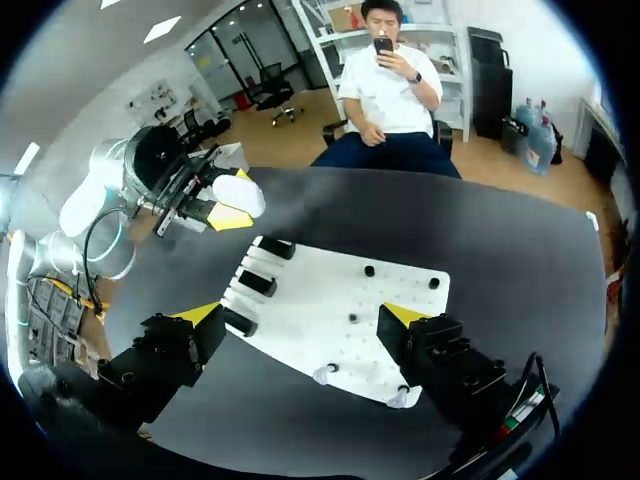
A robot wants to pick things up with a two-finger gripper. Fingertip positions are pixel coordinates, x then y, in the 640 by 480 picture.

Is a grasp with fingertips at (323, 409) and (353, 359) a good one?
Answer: No

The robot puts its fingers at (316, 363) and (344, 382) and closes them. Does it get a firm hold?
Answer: Yes

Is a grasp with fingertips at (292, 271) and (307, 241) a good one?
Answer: No

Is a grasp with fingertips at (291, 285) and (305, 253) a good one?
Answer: No

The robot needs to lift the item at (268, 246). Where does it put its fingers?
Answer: [[273, 262], [286, 238]]

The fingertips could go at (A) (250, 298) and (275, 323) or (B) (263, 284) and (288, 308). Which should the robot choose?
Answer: B

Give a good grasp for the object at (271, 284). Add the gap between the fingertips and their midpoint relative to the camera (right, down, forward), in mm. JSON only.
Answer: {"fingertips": [[262, 290], [292, 296]], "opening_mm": 47, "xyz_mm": [-41, 78, 266]}

